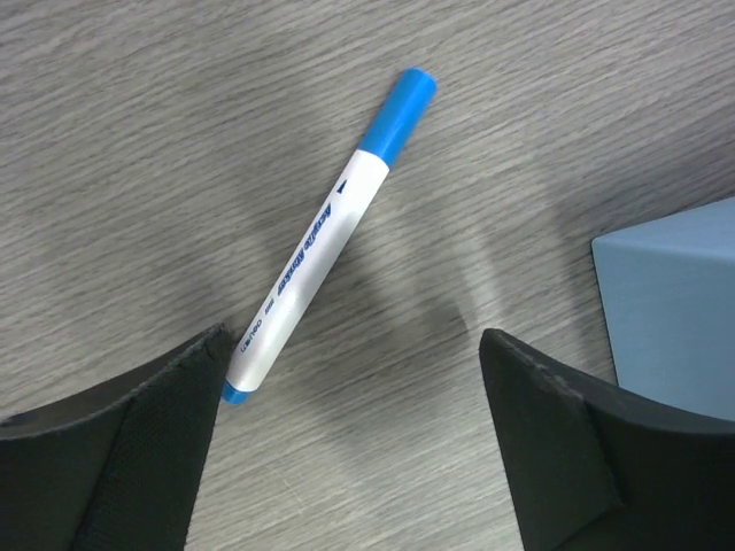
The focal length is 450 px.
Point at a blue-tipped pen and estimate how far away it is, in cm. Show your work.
Location: (322, 241)
Opposite edges: (227, 401), (425, 72)
Apparent size = √((425 − 227)² + (401 − 72)²) = 384 px
Physical size ≈ 12.4 cm
Depth = focal length × physical size / apparent size = 450 × 12.4 / 384 = 14.5 cm
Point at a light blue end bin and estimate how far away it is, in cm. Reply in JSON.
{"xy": [678, 299], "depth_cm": 12.0}
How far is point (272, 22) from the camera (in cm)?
14.1
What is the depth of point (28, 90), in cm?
13.6
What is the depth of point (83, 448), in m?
0.07
